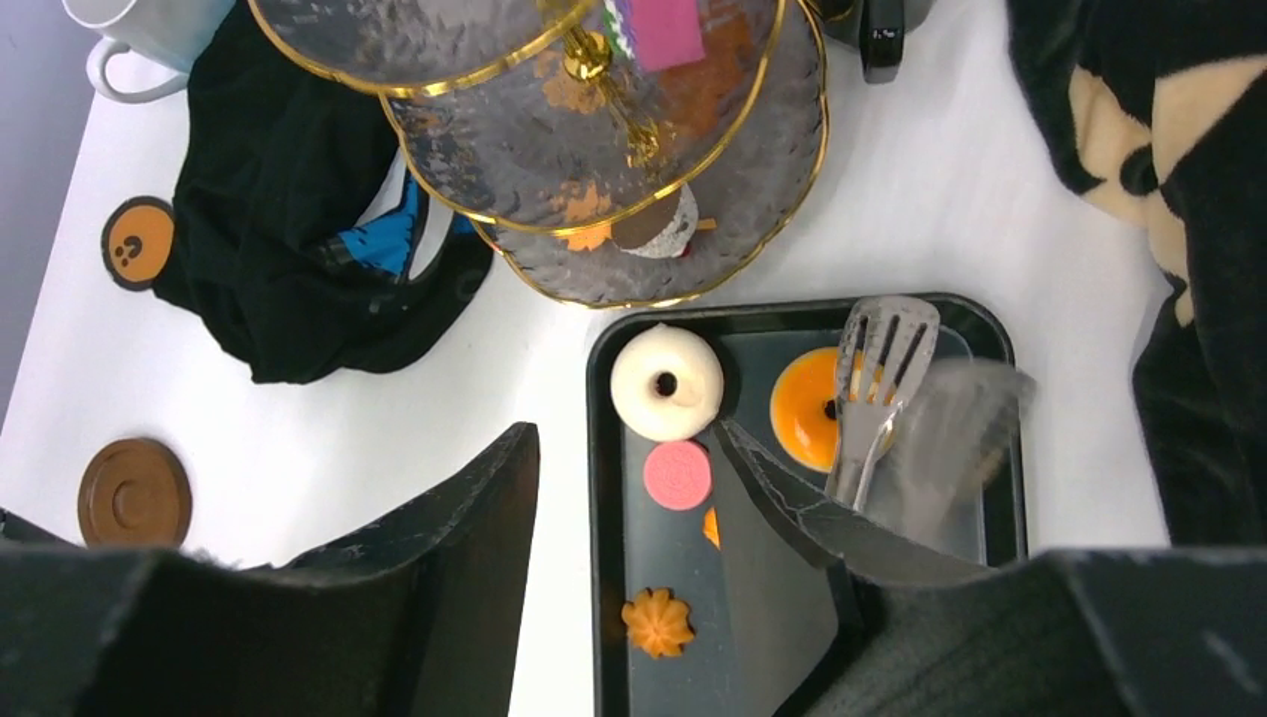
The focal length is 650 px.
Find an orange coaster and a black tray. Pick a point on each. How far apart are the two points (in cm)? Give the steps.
Orange coaster: at (138, 232), depth ≈ 55.0 cm
Black tray: at (653, 551), depth ≈ 41.0 cm
Gap in the image plane ≈ 49.6 cm
Depth gap = 55.0 - 41.0 = 14.0 cm
Distance = √(gap in the image plane² + depth gap²) = √(49.6² + 14.0²) = 51.5 cm
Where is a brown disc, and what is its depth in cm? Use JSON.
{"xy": [133, 489], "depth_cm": 52.6}
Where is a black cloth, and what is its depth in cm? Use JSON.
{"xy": [1142, 78], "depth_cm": 30.5}
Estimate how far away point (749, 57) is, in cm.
27.2
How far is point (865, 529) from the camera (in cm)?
8.7
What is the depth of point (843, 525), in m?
0.088
